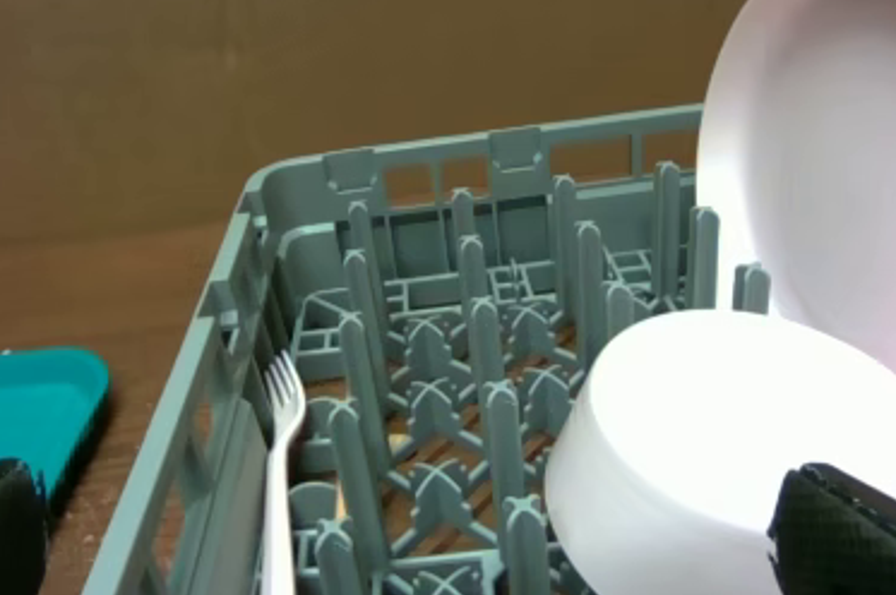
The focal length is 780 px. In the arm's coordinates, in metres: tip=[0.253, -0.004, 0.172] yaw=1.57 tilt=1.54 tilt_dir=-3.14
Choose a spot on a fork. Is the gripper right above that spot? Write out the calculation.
Fork: pixel (277, 512)
Going straight down, the gripper lands: below the image
Error right in the image ≈ -0.072 m
Error up in the image ≈ 0.148 m
Image right, in the arm's axes = (cos(yaw), sin(yaw)) = (cos(1.57), sin(1.57)) = (0.001, 1.000)
Image up, in the arm's axes = (-sin(yaw), cos(yaw)) = (-1.000, 0.001)
Move = error right · image right + error up · image up = -0.072 · (0.001, 1.000) + 0.148 · (-1.000, 0.001) = (-0.148, -0.072) m
Target = tip + move = (0.253, -0.004) + (-0.148, -0.072) = (0.105, -0.076) m
Distance to move = √((-0.148)² + (-0.072)²) = 0.165 m
Lined up (within 0.02 m)? 0.165 ≥ 0.02, so no
